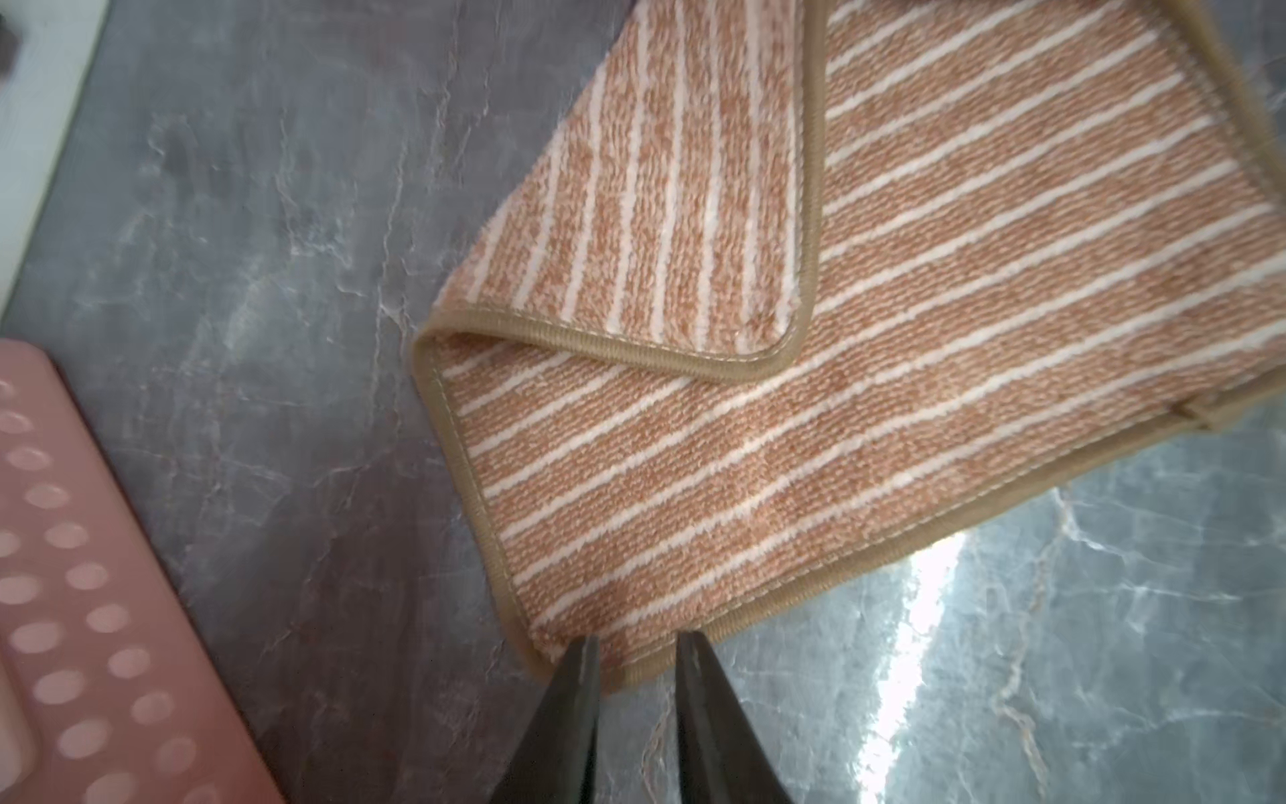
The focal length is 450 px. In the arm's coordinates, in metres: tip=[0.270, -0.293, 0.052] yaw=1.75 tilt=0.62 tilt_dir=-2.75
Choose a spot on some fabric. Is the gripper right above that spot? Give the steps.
Fabric: at (1020, 224)
Spot straight below the gripper: (660, 596)
Offset right in the picture ≈ 0.107 m
Offset up in the picture ≈ 0.102 m
Picture right, in the arm's axes = (cos(yaw), sin(yaw)) = (cos(1.75), sin(1.75)) = (-0.178, 0.984)
Picture up, in the arm's axes = (-sin(yaw), cos(yaw)) = (-0.984, -0.178)
Move = offset right × picture right + offset up × picture up = 0.107 × (-0.178, 0.984) + 0.102 × (-0.984, -0.178) = (-0.119, 0.087) m
Target = tip + move = (0.270, -0.293) + (-0.119, 0.087) = (0.151, -0.206) m
Distance to move = √((-0.119)² + 0.087²) = 0.147 m
Lined up (within 0.02 m)? 0.147 ≥ 0.02, so no
